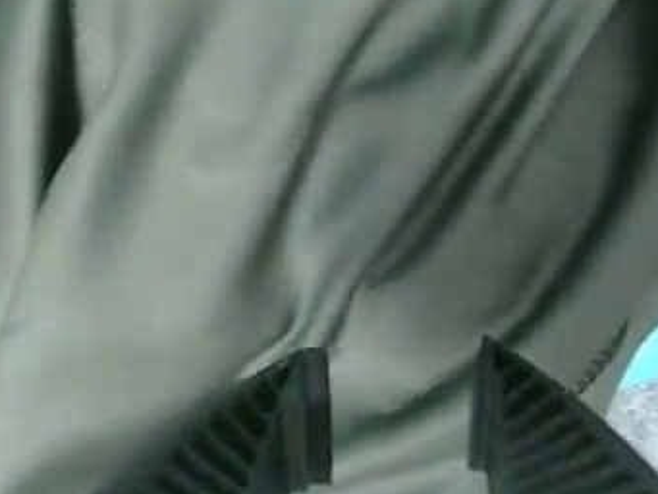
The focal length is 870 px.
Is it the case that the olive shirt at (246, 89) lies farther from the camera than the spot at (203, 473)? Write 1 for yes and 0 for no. 1
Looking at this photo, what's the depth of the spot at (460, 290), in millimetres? Depth: 142 mm.
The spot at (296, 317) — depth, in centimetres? Maybe 14.8 cm.
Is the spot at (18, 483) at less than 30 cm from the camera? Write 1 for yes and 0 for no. 1
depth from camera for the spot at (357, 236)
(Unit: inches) Close to 5.5 in.
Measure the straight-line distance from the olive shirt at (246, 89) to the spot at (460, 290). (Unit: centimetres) I'd say 4.7 cm.
